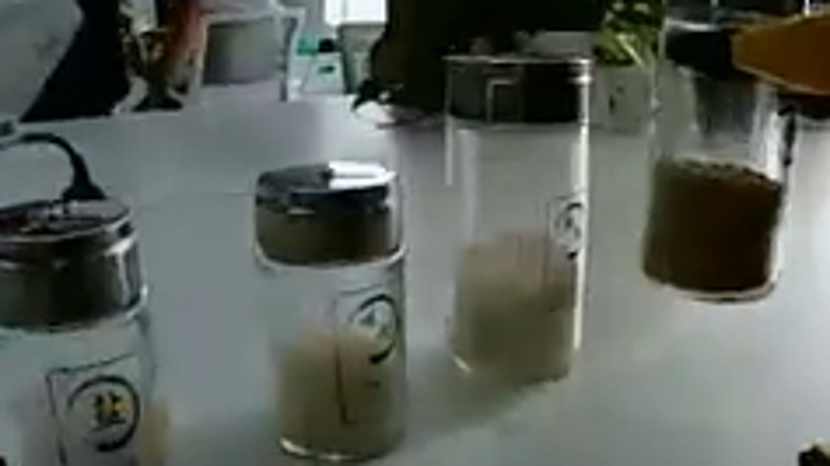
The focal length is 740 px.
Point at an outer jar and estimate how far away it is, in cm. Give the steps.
Pixel: (513, 106)
Opposite edges: (520, 57), (520, 380)
Span in pixels = 380 − 57 = 323 px
Real span ≈ 12.0 cm
Depth = focal length × real span ÷ span in pixels = 740 × 12.0 ÷ 323 = 27.5 cm
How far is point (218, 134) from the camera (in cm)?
91.8
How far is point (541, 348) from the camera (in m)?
0.266
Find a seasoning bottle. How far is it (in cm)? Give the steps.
Pixel: (327, 222)
Opposite edges: (270, 313), (399, 310)
Span in pixels = √((399 − 270)² + (313 − 310)²) = 129 px
Real span ≈ 3.8 cm
Depth = focal length × real span ÷ span in pixels = 740 × 3.8 ÷ 129 = 21.8 cm
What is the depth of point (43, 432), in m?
0.155
